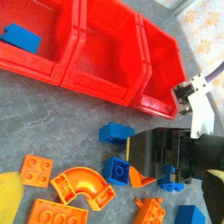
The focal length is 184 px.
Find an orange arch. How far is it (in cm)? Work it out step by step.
Location: (84, 187)
Edges: (65, 170), (99, 209)
Span in the image = √((99 − 65)² + (209 − 170)²) = 52 px
Real span ≈ 6.4 cm
Depth = focal length × real span / span in the image = 184 × 6.4 / 52 = 22.6 cm
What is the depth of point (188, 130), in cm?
22.2
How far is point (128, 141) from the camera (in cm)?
25.3
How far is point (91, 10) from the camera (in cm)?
33.0
